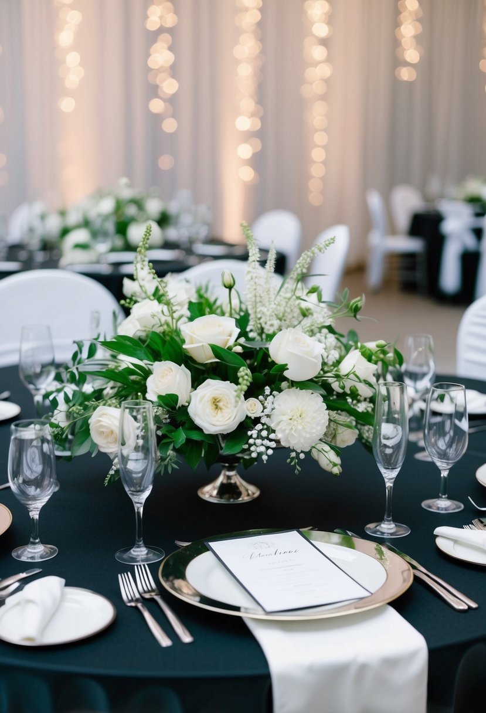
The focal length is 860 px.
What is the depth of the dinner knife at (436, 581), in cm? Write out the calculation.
Edge pixels: (385, 544), (477, 609)
True size across the view ~ 14.8 cm
Size in the image = sqrt((477 - 385)**2 + (609 - 544)**2) = 113 px
Distance from the camera = focal length * true size / size in the image = 860 * 14.8 / 113 = 112.6 cm
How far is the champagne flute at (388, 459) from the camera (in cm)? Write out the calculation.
Edge pixels: (388, 381), (387, 538)
True size across the view ~ 22.3 cm
Size in the image = sqrt((388 - 387)**2 + (538 - 381)**2) = 157 px
Distance from the camera = focal length * true size / size in the image = 860 * 22.3 / 157 = 122.2 cm
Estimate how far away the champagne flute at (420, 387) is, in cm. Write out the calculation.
Edge pixels: (419, 334), (419, 441)
True size across the view ~ 22.5 cm
Size in the image = 441 - 334 = 107 px
Distance from the camera = focal length * true size / size in the image = 860 * 22.5 / 107 = 180.8 cm
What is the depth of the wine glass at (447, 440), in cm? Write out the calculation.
Edge pixels: (447, 382), (444, 513)
True size across the view ~ 20.0 cm
Size in the image = sqrt((447 - 444)**2 + (513 - 382)**2) = 131 px
Distance from the camera = focal length * true size / size in the image = 860 * 20.0 / 131 = 131.3 cm
